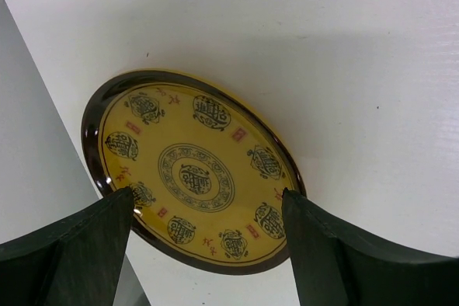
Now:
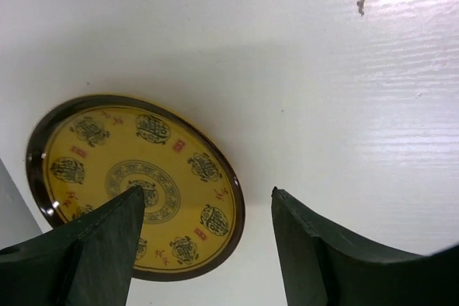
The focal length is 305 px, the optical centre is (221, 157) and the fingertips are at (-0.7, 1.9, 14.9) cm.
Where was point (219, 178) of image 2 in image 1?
[281, 177]
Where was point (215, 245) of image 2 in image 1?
[268, 247]
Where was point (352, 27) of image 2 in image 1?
out of view
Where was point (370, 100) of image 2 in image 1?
out of view
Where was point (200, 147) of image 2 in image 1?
[263, 140]
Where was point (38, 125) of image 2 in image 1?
[93, 97]
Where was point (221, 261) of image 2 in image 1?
[273, 265]
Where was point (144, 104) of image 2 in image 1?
[203, 85]
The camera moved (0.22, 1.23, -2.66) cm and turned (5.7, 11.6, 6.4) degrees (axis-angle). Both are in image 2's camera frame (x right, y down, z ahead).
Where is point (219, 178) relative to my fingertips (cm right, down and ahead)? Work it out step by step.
Match in image 1: (281, 177)
Lens distortion: small
Without the rotation = (281, 177) rotated by (-5.7, -11.6, -6.4) degrees = (222, 204)
Disparity in y = 204 - 178 = 26 px
Pixels from centre = 204 - 157 = 47 px
Depth = (focal length * move down - pixels from centre * move ahead) / disparity = (305 * 1.23 - 47 * (-2.66)) / 26 = (375.15 - (-125.02)) / 26 = 500.17 / 26 = 19.2 cm
Right of the camera = (x - centre x) * depth / focal length = (219 - 221) * 19.2 / 305 = -0.1 cm
Down from the camera = (y - centre y) * depth / focal length = (178 - 157) * 19.2 / 305 = 1.3 cm
Offset = (right, down, depth) - fingertips = (-0.1, 1.3, 19.2) - (-0.7, 1.9, 14.9) = (0.6, -0.6, 4.3) cm
Between the fingers? no
